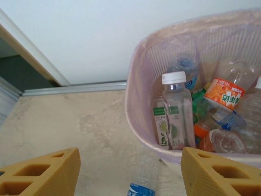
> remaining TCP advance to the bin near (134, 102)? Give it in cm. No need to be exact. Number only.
15
